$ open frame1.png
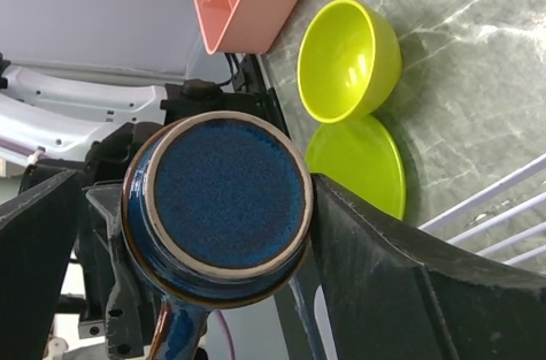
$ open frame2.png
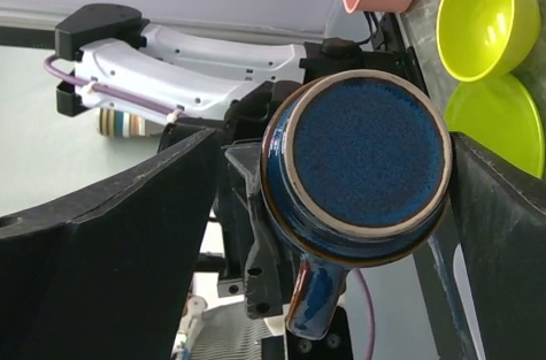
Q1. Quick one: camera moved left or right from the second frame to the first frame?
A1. right

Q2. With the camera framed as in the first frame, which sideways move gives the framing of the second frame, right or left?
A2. left

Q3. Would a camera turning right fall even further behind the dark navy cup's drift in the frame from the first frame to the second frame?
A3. no

